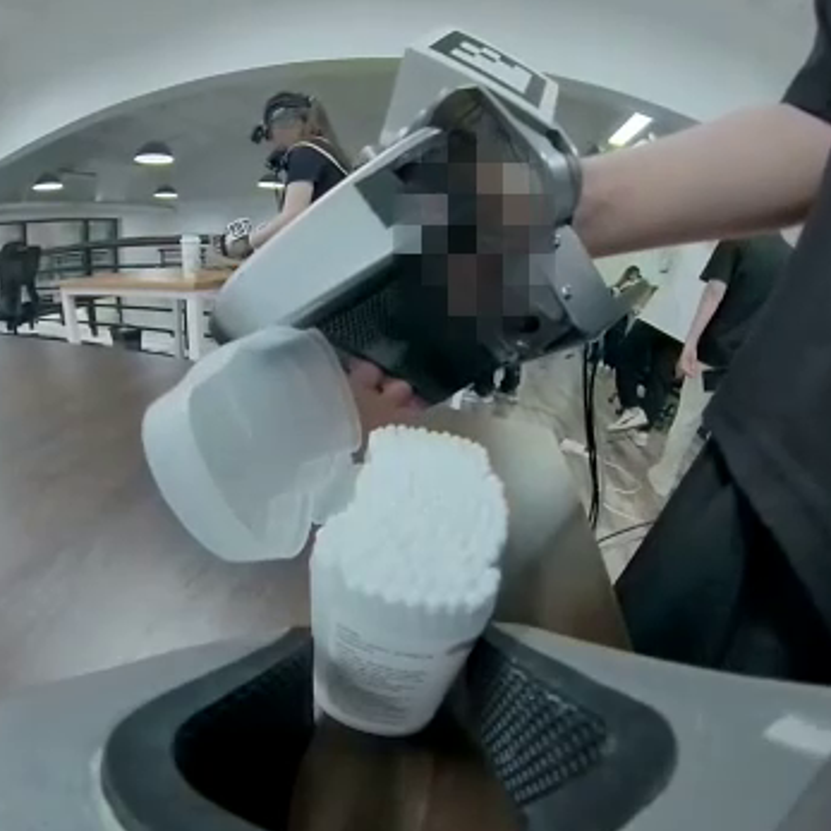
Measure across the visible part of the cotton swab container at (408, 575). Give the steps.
Actual size: about 4.6 cm
Opposite edges: (309, 562), (494, 602)
Apparent size = sqrt((494 - 309)^2 + (602 - 562)^2) = 189 px
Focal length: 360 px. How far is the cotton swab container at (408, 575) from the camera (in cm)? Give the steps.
Depth = focal length * actual size / apparent size = 360 * 4.6 / 189 = 8.8 cm
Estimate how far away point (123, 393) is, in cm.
28.9
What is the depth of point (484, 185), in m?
0.108
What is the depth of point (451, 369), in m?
0.156
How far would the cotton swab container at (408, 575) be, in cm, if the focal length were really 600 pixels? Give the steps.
Depth = focal length * actual size / apparent size = 600 * 4.6 / 189 = 14.6 cm
